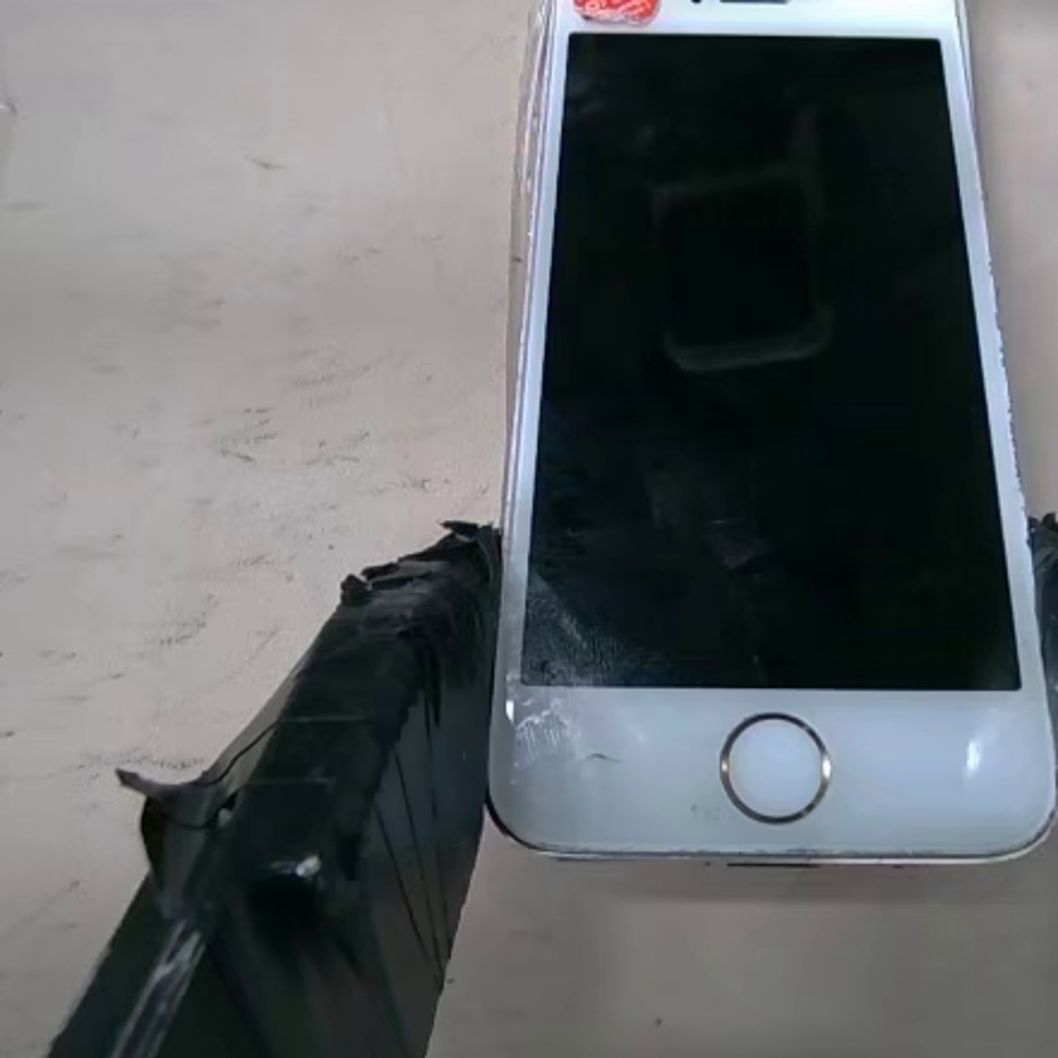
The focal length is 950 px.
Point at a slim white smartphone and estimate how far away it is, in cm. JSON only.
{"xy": [768, 629], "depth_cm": 9.6}
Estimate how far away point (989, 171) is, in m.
0.130
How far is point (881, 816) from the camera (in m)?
0.089
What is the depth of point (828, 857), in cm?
8.9
